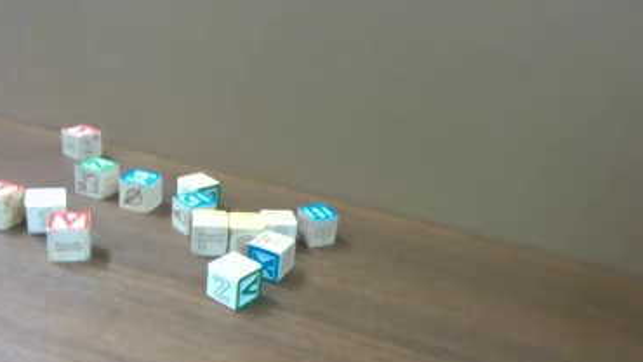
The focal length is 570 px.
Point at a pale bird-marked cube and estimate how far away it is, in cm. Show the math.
Position in the image: (233, 281)
Edges: (234, 253), (234, 308)
Size in the image = 308 - 253 = 55 px
Actual size ~ 4.3 cm
Depth = focal length * actual size / size in the image = 570 * 4.3 / 55 = 44.6 cm
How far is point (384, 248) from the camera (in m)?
0.570
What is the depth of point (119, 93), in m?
0.662
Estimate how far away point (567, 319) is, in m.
0.508
